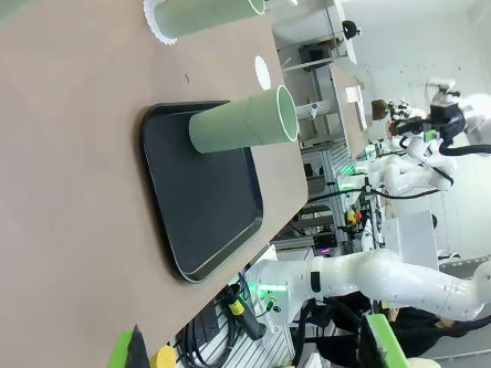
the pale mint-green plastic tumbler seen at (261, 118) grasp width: 71 millimeters
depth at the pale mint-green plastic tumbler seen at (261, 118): 562 millimeters
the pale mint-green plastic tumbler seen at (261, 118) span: 169 millimeters
